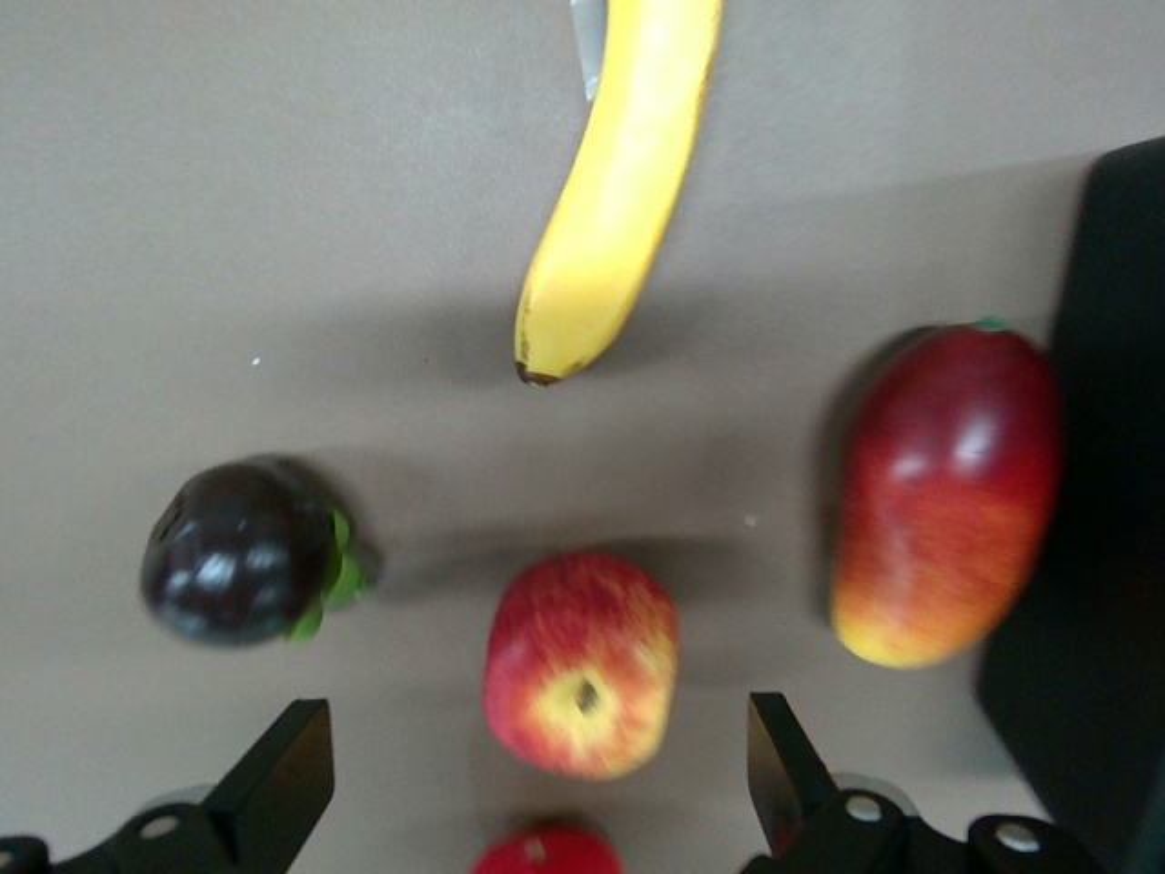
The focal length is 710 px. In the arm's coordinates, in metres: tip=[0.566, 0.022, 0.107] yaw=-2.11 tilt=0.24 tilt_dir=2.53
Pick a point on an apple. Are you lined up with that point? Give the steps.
Apple: pixel (585, 636)
Where the gripper would land: (565, 515)
Offset right in the image ≈ 0.008 m
Offset up in the image ≈ -0.016 m
Image right, in the arm's axes = (cos(yaw), sin(yaw)) = (cos(-2.11), sin(-2.11)) = (-0.513, -0.858)
Image up, in the arm's axes = (-sin(yaw), cos(yaw)) = (0.858, -0.513)
Move = offset right · image right + offset up · image up = 0.008 · (-0.513, -0.858) + (-0.016) · (0.858, -0.513) = (-0.018, 0.001) m
Goal = tip + move = (0.566, 0.022) + (-0.018, 0.001) = (0.548, 0.023) m
Length of the move = √((-0.018)² + 0.001²) = 0.018 m
Lined up (within 0.02 m)? 0.018 < 0.02, so yes
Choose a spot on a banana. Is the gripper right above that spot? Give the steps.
Banana: pixel (592, 263)
Where the gripper would land: (565, 515)
Offset right in the image ≈ 0.012 m
Offset up in the image ≈ 0.095 m
Image right, in the arm's axes = (cos(yaw), sin(yaw)) = (cos(-2.11), sin(-2.11)) = (-0.513, -0.858)
Image up, in the arm's axes = (-sin(yaw), cos(yaw)) = (0.858, -0.513)
Move = offset right · image right + offset up · image up = 0.012 · (-0.513, -0.858) + 0.095 · (0.858, -0.513) = (0.075, -0.059) m
Goal = tip + move = (0.566, 0.022) + (0.075, -0.059) = (0.641, -0.037) m
Length of the move = √(0.075² + (-0.059)²) = 0.095 m
Lined up (within 0.02 m)? 0.095 ≥ 0.02, so no
